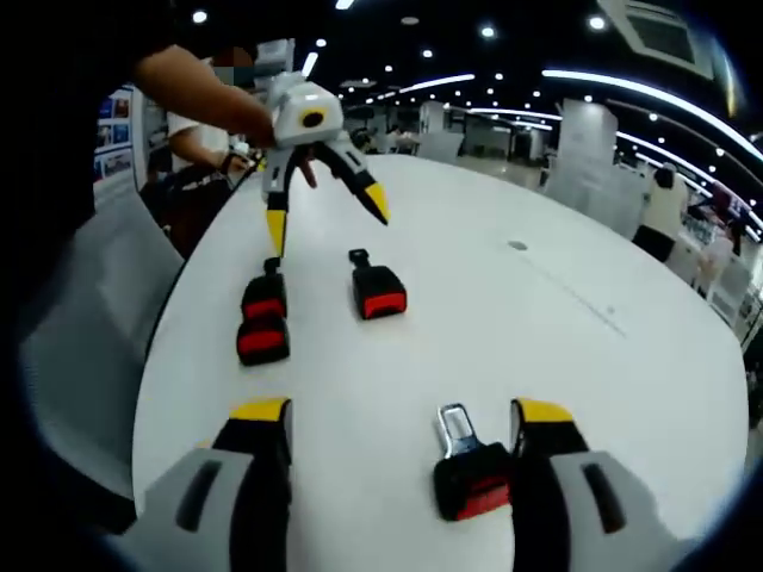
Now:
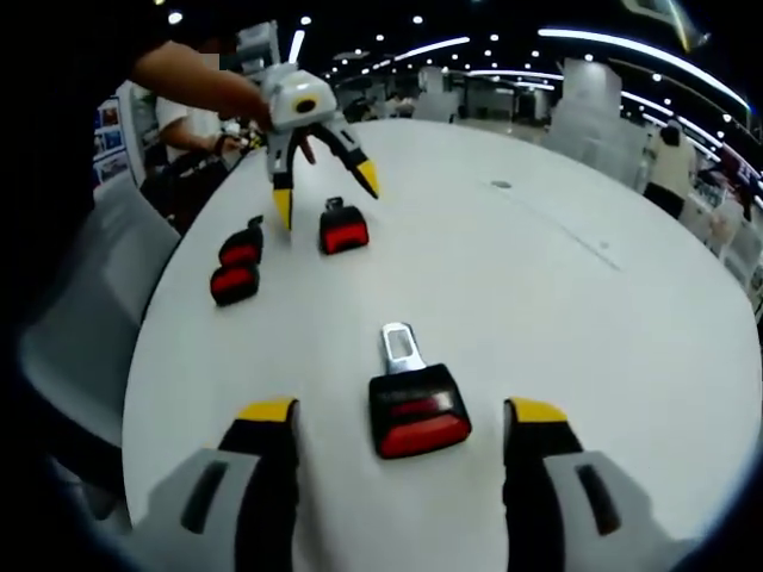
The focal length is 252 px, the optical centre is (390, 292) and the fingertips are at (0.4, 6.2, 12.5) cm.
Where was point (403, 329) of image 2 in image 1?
[458, 410]
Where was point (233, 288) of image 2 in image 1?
[263, 351]
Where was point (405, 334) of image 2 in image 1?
[460, 415]
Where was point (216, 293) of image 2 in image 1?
[243, 353]
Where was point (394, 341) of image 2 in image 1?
[450, 421]
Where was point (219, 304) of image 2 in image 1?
[245, 363]
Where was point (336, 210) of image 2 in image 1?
[365, 267]
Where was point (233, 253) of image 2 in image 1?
[257, 306]
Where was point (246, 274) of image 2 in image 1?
[277, 337]
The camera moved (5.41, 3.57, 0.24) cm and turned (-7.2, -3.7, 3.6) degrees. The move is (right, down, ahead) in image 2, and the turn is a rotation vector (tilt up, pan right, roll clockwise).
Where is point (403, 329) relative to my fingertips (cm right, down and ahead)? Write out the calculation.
In image 1: (458, 410)
Lens distortion: too large to triangulate
Estimated depth ≈ 17.8 cm
Right of the camera = (x - centre x) · depth / focal length = (403 - 390) · 17.8 / 252 = 0.9 cm
Down from the camera = (y - centre y) · depth / focal length = (329 - 292) · 17.8 / 252 = 2.6 cm
From the fingertips = (right, down, depth) - fingertips = (0.9, 2.6, 17.8) - (0.4, 6.2, 12.5) = (0.5, -3.6, 5.3) cm
Between the fingers? no
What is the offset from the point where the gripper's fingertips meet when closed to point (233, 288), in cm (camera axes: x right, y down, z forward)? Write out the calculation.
In image 1: (263, 351)
Lens distortion: too large to triangulate
Estimated depth ≈ 20.8 cm
Right of the camera ≈ -15.1 cm
Down from the camera ≈ -0.3 cm
From the fingertips = (right, down, depth) - fingertips = (-15.1, -0.3, 20.8) - (0.4, 6.2, 12.5) = (-15.5, -6.5, 8.3) cm
Between the fingers? no
